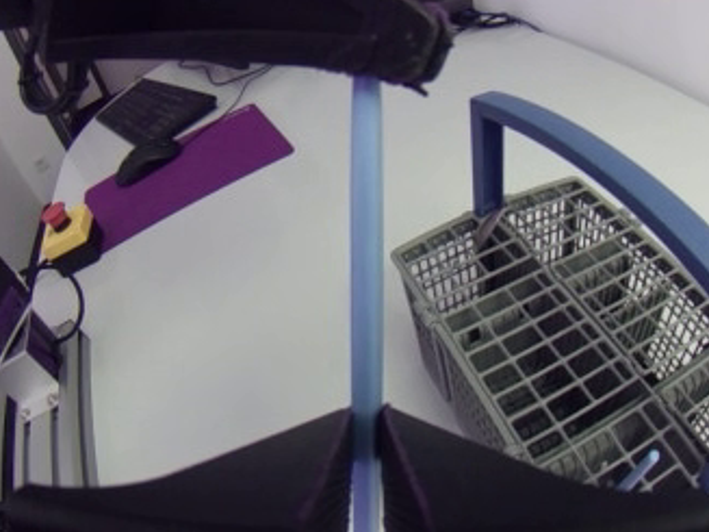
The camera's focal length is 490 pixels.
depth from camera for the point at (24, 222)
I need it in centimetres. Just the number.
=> 220.0
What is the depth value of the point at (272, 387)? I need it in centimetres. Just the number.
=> 40.5
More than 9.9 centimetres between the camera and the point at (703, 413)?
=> yes
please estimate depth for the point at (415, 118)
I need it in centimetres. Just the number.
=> 67.5
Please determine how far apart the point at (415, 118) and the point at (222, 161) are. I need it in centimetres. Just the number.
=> 29.3
